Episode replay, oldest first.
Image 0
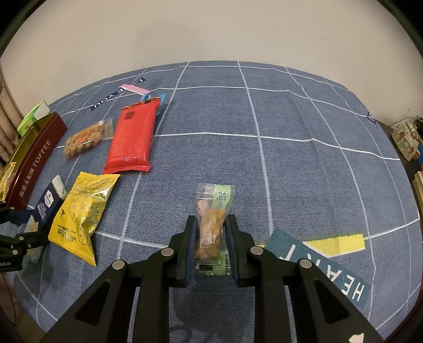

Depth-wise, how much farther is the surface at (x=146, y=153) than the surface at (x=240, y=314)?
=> 2.8 inches.
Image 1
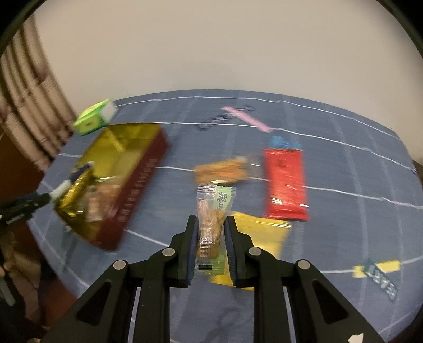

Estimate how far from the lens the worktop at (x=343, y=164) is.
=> 9.0 inches.
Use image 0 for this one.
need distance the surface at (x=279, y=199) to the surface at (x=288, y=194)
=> 0.5 inches.
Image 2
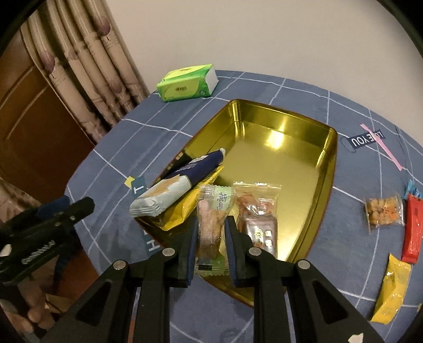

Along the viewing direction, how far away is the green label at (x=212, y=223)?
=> 4.4 inches.
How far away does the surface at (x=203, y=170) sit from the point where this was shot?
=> 6.6 inches.
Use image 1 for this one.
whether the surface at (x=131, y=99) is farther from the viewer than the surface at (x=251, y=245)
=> Yes.
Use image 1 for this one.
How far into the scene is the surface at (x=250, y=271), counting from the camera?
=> 2.7 inches.
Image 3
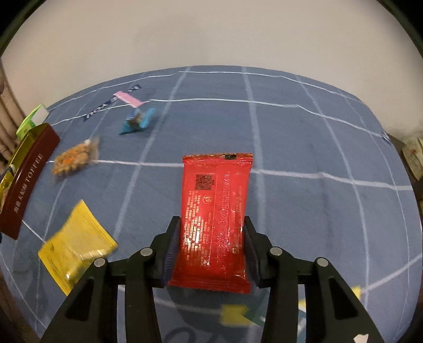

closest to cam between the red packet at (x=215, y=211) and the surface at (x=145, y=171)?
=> The red packet at (x=215, y=211).
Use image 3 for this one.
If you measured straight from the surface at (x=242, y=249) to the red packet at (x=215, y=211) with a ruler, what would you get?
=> 1.3 inches.
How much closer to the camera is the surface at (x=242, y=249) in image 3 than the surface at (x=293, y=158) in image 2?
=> 4.5 inches.
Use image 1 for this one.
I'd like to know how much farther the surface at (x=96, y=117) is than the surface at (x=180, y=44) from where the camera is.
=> 2.1 inches.
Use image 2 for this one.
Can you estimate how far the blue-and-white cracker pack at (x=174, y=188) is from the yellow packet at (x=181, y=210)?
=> 0.9 inches.
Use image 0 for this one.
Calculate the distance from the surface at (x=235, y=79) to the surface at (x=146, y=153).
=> 8.8 inches.
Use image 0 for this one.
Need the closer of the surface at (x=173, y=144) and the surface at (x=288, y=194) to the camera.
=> The surface at (x=288, y=194).
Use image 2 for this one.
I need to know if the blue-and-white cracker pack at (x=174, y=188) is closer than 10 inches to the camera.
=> Yes.
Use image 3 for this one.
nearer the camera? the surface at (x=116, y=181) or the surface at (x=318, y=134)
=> The surface at (x=116, y=181).
